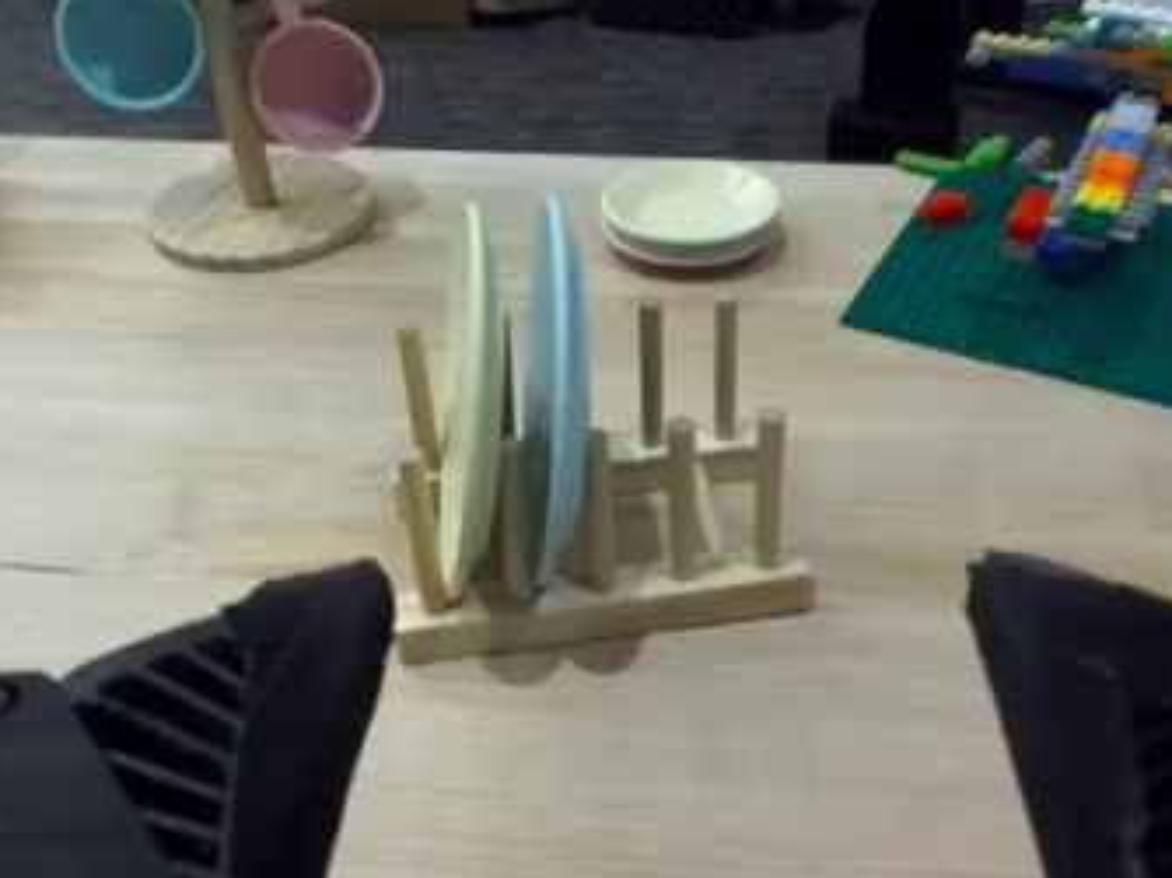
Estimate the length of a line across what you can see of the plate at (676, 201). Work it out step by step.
True size ≈ 7.8 cm
Edge pixels: (603, 204), (778, 204)
Apparent size = 778 - 603 = 175 px
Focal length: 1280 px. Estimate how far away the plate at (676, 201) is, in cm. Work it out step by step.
Distance from the camera = focal length × true size / apparent size = 1280 × 7.8 / 175 = 57.1 cm
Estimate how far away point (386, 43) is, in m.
3.057
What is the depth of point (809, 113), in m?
2.769
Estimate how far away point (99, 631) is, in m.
0.393
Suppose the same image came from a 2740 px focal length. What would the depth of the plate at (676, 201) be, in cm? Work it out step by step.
Distance from the camera = focal length × true size / apparent size = 2740 × 7.8 / 175 = 122.1 cm
